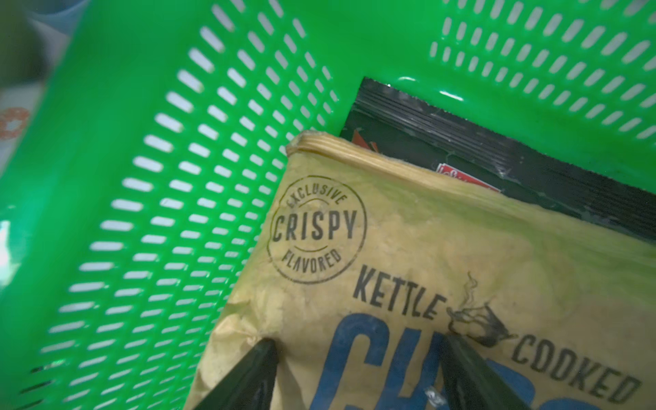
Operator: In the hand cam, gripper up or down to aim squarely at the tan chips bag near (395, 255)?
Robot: up
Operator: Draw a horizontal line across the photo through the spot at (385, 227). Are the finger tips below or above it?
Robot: below
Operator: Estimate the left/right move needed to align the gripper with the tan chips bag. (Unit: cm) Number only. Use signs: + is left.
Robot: -1.7
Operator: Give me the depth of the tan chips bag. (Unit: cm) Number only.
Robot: 9.7
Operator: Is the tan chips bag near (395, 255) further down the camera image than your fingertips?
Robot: no
